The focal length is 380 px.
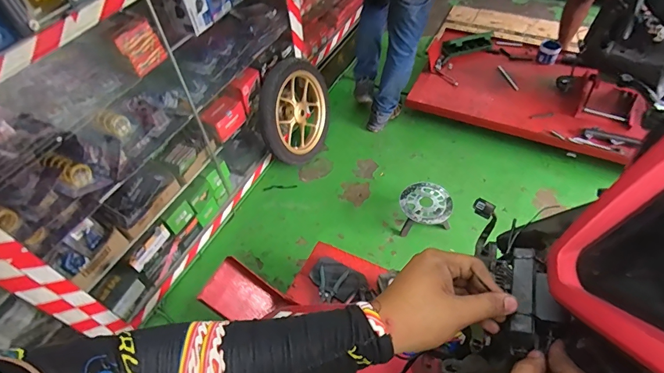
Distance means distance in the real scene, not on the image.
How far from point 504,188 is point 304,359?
5.466 feet

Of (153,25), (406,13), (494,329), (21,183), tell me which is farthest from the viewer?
(406,13)

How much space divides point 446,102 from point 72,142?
5.535 ft

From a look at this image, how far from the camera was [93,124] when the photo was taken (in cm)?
123.2

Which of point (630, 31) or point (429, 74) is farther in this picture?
point (429, 74)

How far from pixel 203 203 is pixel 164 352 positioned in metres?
1.366

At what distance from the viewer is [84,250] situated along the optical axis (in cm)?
125.2

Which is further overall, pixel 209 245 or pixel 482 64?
pixel 482 64

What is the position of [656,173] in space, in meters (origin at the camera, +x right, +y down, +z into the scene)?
(0.275, -0.011, 0.325)

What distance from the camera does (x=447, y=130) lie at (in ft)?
6.741

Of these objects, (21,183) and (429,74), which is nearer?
(21,183)

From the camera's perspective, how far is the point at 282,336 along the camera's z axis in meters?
0.343

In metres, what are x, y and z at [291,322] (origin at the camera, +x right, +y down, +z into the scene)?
(-0.037, 0.125, 0.351)

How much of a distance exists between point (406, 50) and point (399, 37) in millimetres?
70

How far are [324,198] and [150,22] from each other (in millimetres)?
993

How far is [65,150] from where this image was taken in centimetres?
111.6

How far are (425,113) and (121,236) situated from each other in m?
1.584

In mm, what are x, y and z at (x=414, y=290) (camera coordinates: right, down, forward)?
(74, 93, 343)

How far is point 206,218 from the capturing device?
1.667m

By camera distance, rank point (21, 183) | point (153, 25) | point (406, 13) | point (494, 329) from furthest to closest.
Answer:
point (406, 13), point (153, 25), point (21, 183), point (494, 329)

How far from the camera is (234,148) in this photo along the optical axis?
190.6 centimetres

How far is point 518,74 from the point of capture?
212.3cm

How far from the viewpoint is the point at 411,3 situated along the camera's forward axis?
158.2cm
